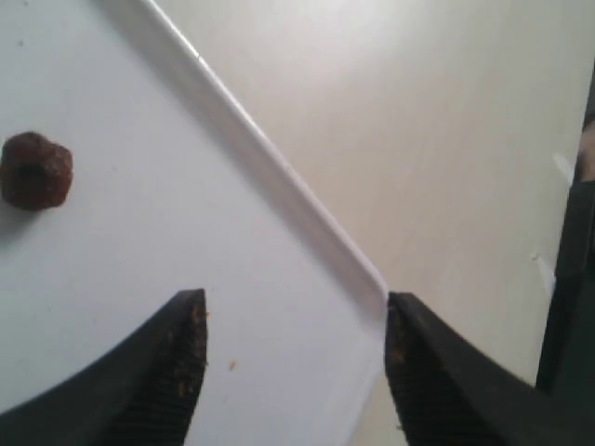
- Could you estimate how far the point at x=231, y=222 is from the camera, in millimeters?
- 222 mm
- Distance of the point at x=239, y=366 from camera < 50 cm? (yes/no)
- Yes
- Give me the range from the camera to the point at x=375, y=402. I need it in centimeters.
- 26.4 cm
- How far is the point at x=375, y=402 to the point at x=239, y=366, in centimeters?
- 9.6 cm
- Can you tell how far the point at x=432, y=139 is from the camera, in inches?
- 13.4 in
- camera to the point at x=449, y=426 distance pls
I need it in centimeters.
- 7.8 cm
